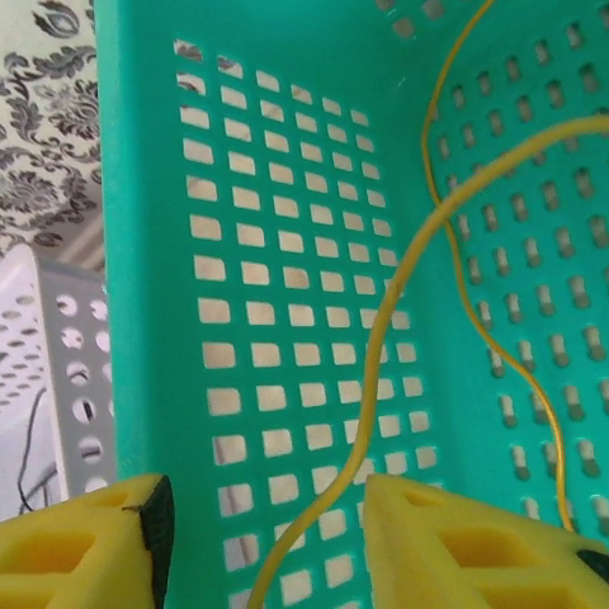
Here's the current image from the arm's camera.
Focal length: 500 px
To aim at the teal basket at <268, 199>, where should the TCP go, across and up or down? -> Right: 0.1 cm / up: 3.8 cm
What is the forward (approach-axis) distance from the jaw tips to the teal basket at <268, 199>? -> ~7.4 cm
